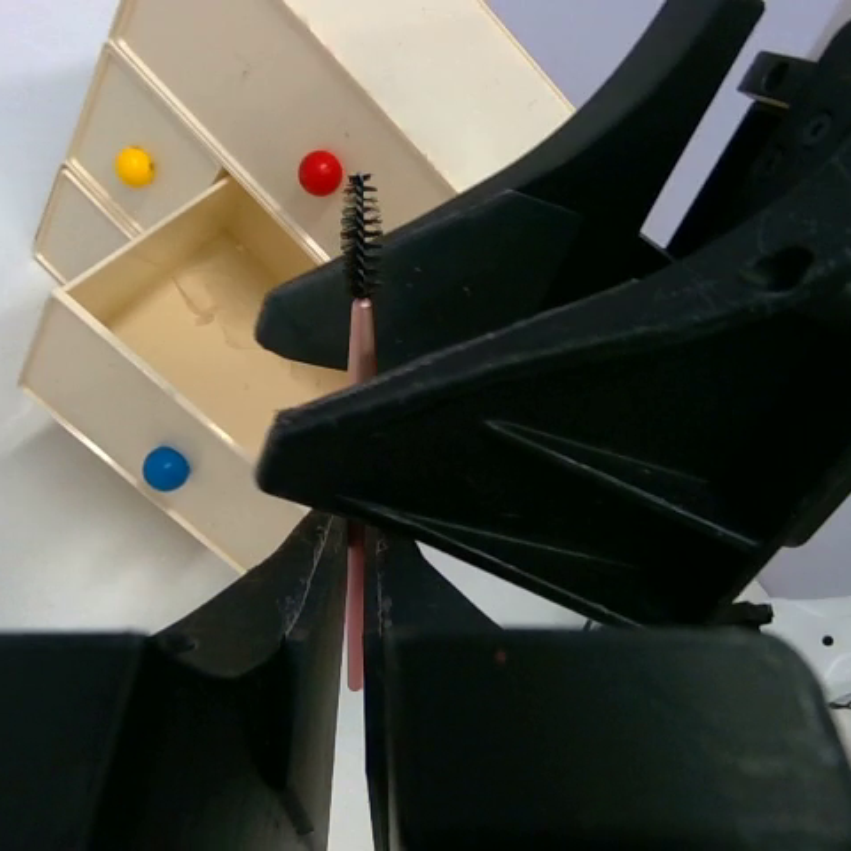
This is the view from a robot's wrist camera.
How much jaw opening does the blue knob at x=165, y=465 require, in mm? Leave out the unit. 18
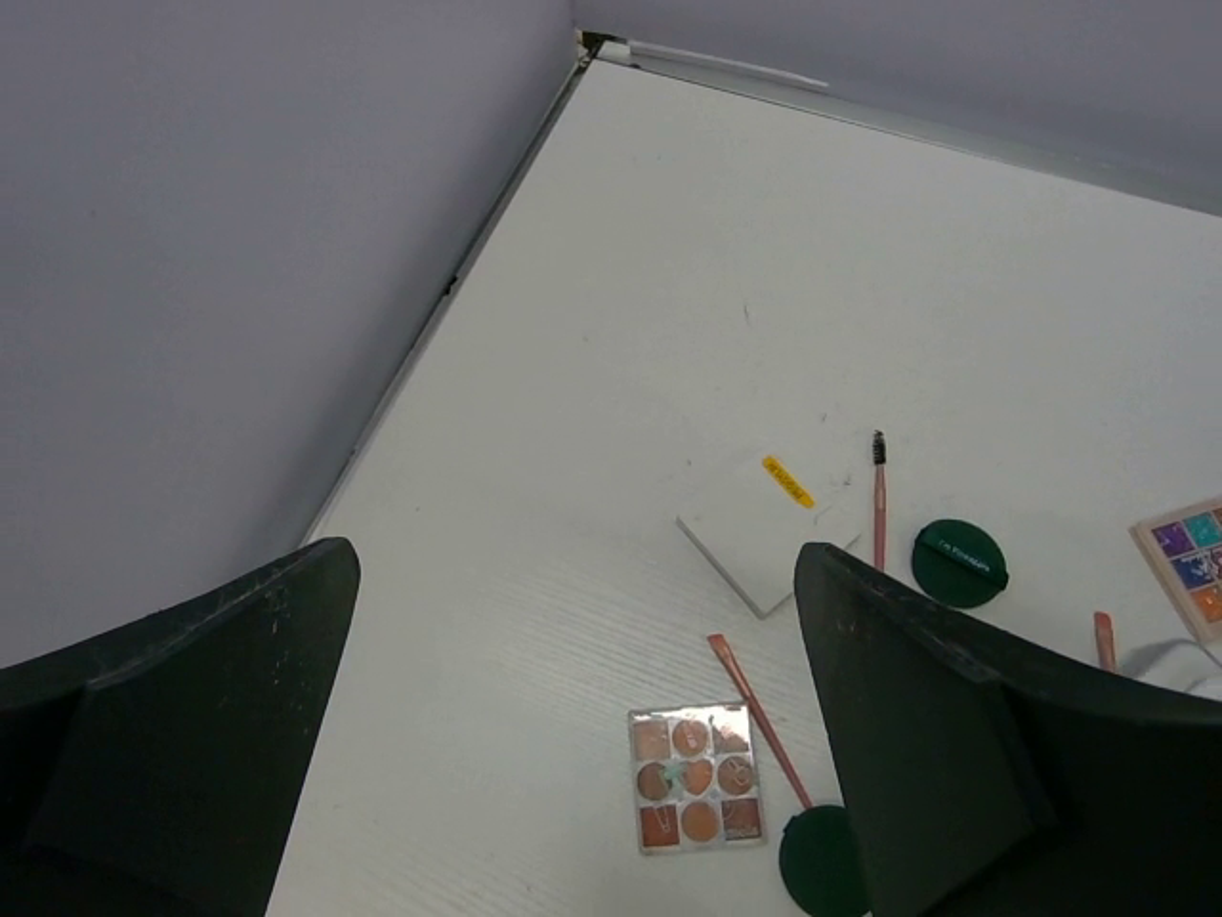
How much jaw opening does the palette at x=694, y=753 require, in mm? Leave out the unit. 63
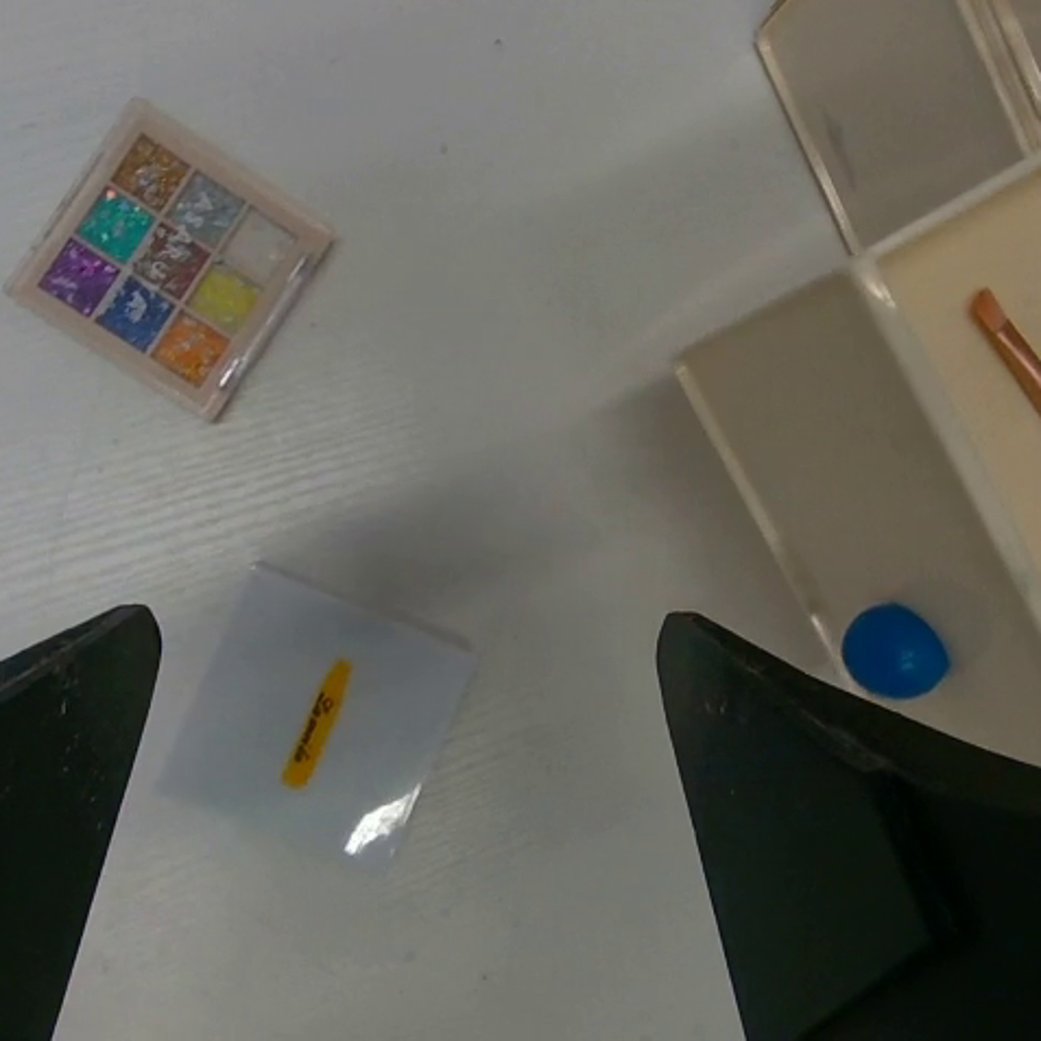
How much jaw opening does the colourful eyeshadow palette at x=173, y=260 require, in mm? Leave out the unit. 73
